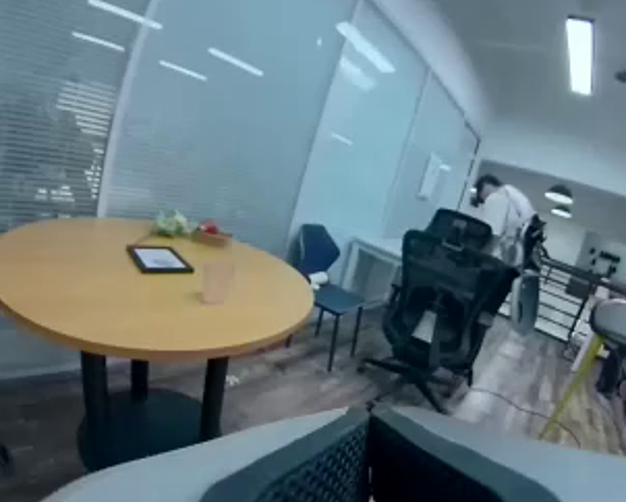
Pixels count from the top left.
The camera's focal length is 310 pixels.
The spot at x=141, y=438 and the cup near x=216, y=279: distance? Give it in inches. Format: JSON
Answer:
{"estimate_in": 31.3}
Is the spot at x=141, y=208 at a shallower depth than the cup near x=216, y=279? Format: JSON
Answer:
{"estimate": false}
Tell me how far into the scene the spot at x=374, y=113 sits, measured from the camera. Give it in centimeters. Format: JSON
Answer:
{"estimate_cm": 216.8}
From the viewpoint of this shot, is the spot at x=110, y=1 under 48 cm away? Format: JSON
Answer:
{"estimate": false}
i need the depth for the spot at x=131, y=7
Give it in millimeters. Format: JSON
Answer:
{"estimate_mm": 1000}
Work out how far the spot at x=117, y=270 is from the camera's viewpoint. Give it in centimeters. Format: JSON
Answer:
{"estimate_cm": 79.4}
